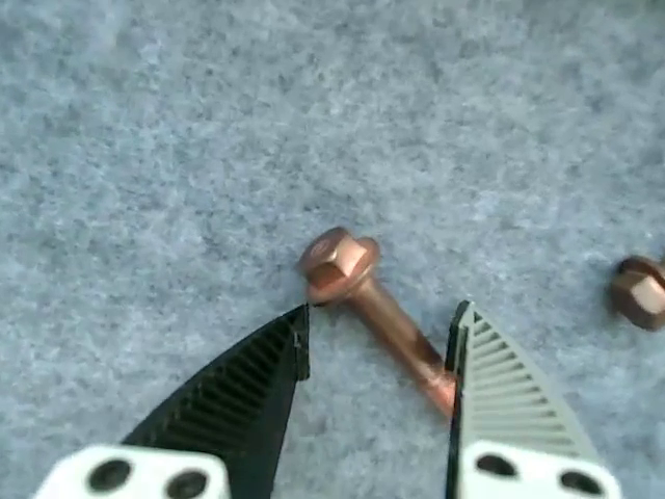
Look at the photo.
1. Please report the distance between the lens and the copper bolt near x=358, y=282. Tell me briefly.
Maybe 10.3 cm.
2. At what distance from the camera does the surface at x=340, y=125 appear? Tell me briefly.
The surface at x=340, y=125 sits about 10.2 cm away.
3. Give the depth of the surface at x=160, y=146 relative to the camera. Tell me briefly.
Somewhere near 10.0 cm.
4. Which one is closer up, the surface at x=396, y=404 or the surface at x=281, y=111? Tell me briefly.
That would be the surface at x=281, y=111.
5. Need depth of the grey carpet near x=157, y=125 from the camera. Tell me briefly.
9.8 cm from the camera.
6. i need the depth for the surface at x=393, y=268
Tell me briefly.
That's 11.2 cm.
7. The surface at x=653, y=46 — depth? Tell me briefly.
The surface at x=653, y=46 sits about 10.3 cm away.
